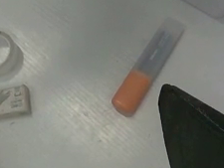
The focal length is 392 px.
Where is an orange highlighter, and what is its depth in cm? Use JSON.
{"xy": [145, 71], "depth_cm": 41.8}
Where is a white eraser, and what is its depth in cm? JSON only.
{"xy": [6, 102], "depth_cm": 43.2}
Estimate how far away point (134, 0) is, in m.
0.46
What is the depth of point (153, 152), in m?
0.39
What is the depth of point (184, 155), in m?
0.12
